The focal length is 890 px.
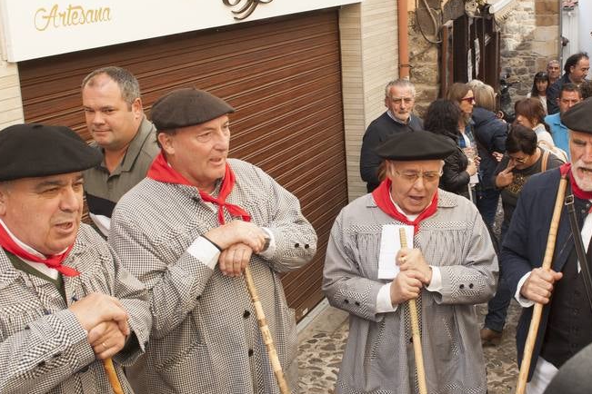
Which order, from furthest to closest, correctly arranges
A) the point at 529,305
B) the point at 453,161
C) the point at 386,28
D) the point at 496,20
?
the point at 496,20 > the point at 386,28 > the point at 453,161 > the point at 529,305

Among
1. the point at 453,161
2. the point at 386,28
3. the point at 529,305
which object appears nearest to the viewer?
the point at 529,305

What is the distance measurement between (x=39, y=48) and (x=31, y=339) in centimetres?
207

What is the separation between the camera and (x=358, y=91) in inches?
327

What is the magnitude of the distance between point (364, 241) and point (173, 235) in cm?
88

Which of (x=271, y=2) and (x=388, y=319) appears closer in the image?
(x=388, y=319)

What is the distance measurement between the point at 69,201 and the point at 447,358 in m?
1.87

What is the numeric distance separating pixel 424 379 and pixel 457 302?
1.36ft

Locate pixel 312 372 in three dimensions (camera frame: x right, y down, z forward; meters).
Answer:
(0.12, 1.23, 6.35)

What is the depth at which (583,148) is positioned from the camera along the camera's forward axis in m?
3.65

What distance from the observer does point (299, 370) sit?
6.41 metres

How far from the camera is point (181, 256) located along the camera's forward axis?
3501mm

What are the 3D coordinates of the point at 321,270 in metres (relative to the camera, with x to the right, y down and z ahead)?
(0.23, 0.64, 7.94)

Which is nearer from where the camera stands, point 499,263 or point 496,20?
point 499,263

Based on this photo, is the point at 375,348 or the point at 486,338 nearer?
the point at 375,348

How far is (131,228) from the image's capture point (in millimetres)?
3579

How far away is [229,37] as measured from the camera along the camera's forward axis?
6433 millimetres

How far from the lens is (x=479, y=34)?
44.9ft

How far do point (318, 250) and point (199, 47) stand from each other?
2.48 metres

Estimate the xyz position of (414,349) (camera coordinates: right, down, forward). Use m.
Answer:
(0.50, 0.65, 3.79)

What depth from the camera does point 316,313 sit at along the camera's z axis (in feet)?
24.6

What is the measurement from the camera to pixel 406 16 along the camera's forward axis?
924cm

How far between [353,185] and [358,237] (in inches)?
187
